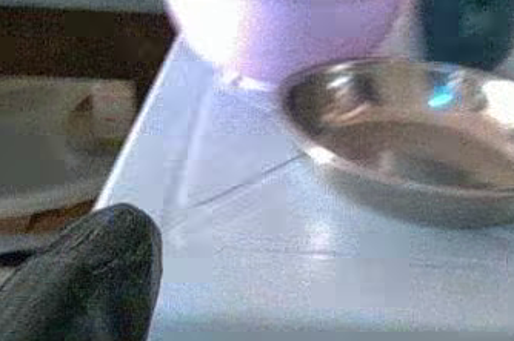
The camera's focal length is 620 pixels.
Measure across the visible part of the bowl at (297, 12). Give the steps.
Actual span ≈ 12.1 cm
Edges: (168, 12), (397, 12)
Span in the image = 397 - 168 = 229 px
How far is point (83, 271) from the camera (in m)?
0.07
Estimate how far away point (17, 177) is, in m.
0.98
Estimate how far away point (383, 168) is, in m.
0.27
